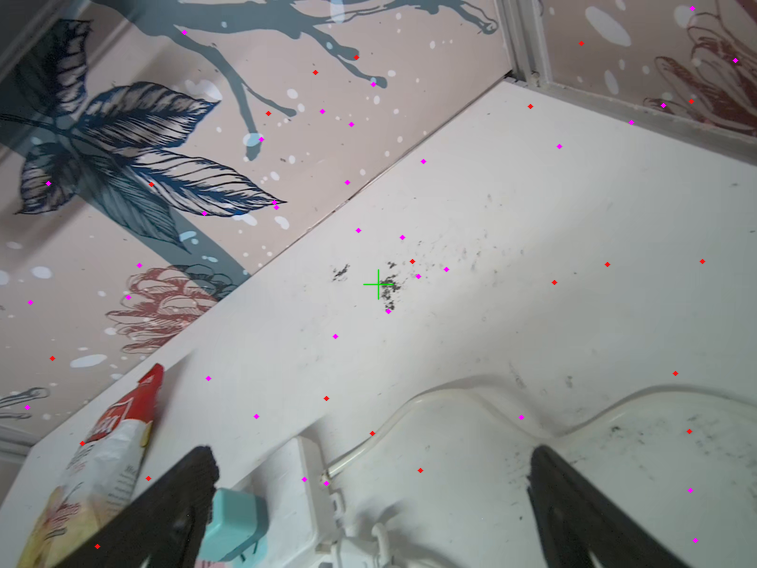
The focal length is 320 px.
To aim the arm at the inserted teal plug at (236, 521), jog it 9 cm to the left and 15 cm down.
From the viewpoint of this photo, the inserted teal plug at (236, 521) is 22 cm away.
